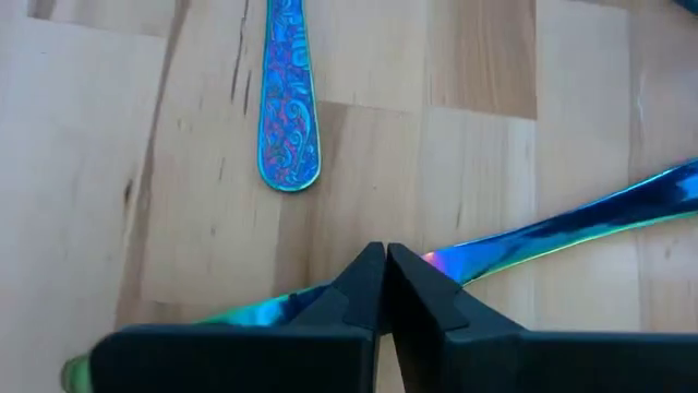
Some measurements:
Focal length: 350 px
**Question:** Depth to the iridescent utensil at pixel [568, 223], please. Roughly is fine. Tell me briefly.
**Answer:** Somewhere near 11 cm.

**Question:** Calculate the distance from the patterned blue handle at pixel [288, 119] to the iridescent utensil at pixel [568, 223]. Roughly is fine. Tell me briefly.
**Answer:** approx 9 cm

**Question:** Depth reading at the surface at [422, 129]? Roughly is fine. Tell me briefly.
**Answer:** The surface at [422, 129] sits about 11 cm away.

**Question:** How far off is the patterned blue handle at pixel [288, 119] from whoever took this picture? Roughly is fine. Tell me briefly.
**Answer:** Maybe 11 cm.

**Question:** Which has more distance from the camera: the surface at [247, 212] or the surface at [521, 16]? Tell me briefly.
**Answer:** I think the surface at [521, 16].

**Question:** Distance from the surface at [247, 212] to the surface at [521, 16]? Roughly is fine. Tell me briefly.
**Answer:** Straight line: 12 cm.

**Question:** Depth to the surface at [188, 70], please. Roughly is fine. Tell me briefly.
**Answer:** I'd estimate 11 cm.

